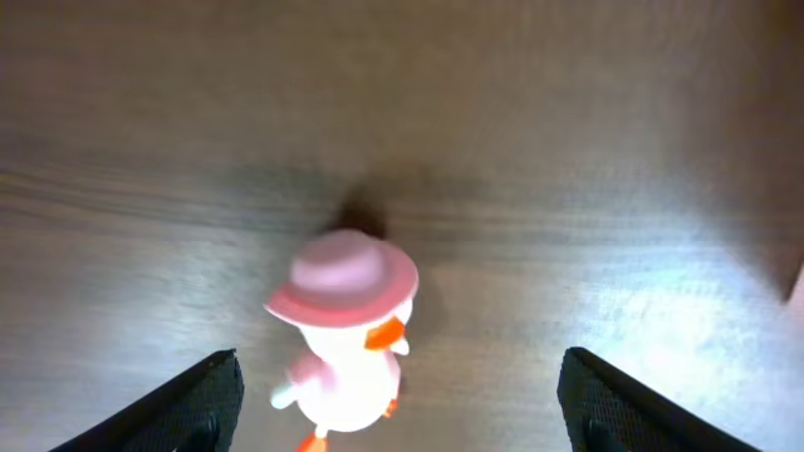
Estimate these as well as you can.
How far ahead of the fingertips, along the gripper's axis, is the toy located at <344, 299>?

Approx. 2.4 inches.

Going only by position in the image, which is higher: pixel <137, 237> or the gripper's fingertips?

Pixel <137, 237>.

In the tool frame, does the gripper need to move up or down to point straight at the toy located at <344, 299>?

Down.

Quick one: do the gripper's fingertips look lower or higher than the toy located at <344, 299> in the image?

Lower.

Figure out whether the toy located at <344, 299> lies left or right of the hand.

Left.

